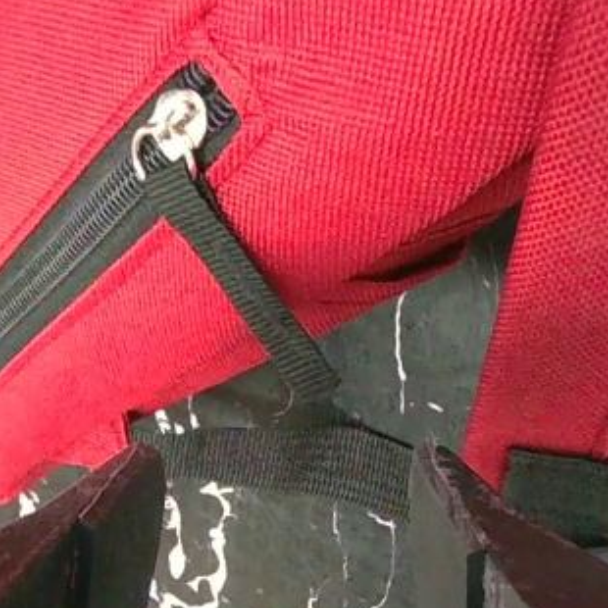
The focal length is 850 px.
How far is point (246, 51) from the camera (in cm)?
12.5
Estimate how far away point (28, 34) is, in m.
0.14
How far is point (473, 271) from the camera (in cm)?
21.1
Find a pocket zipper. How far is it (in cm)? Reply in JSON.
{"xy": [183, 126], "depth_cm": 13.3}
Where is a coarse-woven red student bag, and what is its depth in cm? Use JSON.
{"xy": [67, 132], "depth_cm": 14.7}
